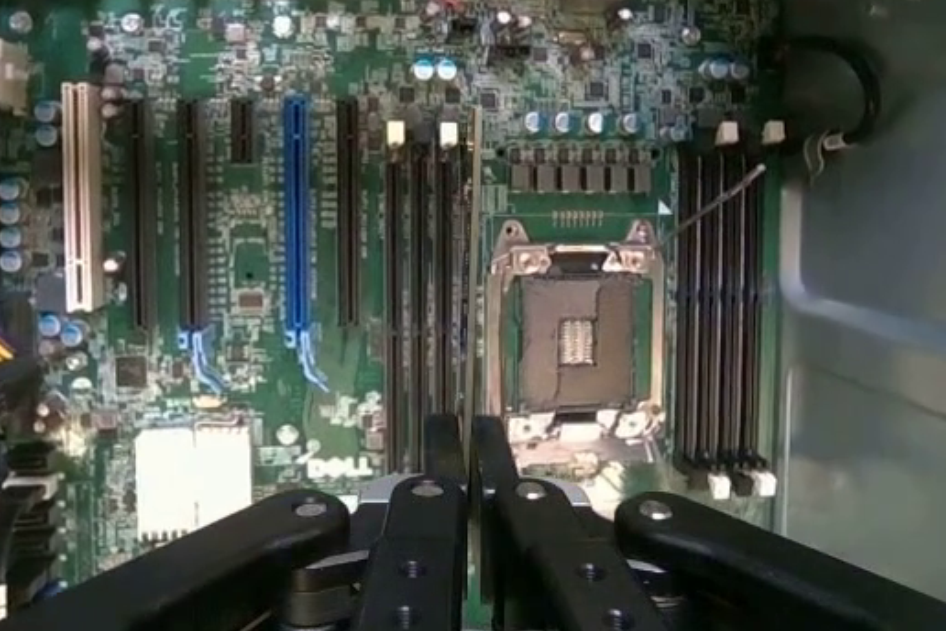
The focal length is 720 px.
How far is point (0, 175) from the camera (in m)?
0.28
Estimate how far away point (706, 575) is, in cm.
9.2
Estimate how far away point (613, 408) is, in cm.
30.6
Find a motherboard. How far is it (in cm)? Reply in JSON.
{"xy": [308, 224], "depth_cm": 28.8}
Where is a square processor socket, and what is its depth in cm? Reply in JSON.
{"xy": [578, 320], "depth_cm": 30.3}
